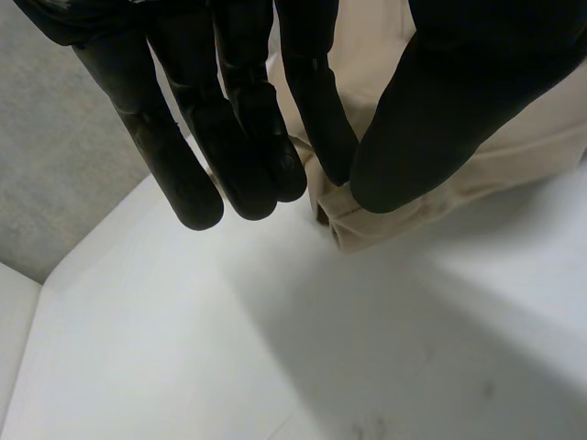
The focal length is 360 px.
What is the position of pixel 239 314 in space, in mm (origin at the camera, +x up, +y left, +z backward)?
(-58, 34, -226)

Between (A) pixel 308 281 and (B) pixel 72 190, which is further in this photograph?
(B) pixel 72 190

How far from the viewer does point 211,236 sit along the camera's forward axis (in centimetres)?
31.7

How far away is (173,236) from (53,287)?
286mm

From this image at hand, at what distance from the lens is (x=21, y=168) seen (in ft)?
1.73

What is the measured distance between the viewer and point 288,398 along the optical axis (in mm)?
166

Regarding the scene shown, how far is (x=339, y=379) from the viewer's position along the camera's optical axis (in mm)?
157

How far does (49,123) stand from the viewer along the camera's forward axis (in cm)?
52.6

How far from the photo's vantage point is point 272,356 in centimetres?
18.8

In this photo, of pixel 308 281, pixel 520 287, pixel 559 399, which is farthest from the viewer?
pixel 308 281

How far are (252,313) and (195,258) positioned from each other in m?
0.11

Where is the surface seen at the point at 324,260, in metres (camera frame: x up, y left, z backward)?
(-0.022, -0.017, -0.211)

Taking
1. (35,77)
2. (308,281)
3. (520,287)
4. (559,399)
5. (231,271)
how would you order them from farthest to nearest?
(35,77) > (231,271) > (308,281) > (520,287) > (559,399)

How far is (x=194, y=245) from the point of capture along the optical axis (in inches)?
12.80

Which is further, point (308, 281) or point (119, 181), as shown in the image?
point (119, 181)

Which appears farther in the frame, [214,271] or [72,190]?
[72,190]

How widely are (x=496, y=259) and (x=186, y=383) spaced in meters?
0.18

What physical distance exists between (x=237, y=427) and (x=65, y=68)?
0.56 m

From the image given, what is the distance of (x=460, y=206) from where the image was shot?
0.18 metres

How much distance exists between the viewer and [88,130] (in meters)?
0.55

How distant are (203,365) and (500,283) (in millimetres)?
167

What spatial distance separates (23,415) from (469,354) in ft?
1.25

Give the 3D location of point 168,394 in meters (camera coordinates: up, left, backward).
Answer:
(-0.105, 0.077, -0.218)
